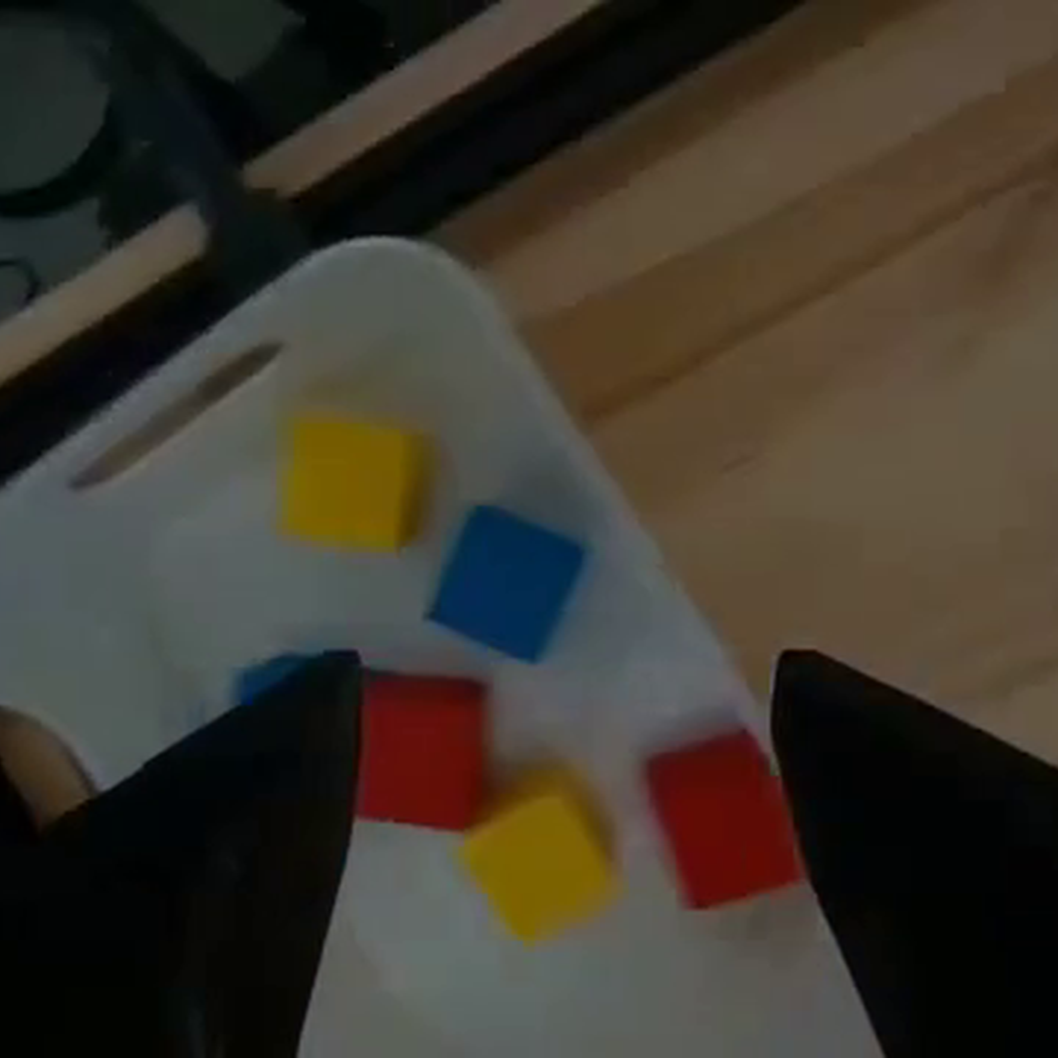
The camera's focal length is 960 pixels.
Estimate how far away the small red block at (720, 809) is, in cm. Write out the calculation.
True span ≈ 3.8 cm
Edges: (699, 744), (749, 895)
Apparent span = √((749 − 699)² + (895 − 744)²) = 159 px
Distance from the camera = focal length × true span ÷ apparent span = 960 × 3.8 ÷ 159 = 22.9 cm
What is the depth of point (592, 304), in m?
0.252
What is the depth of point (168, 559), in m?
0.273
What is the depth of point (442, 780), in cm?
23.9
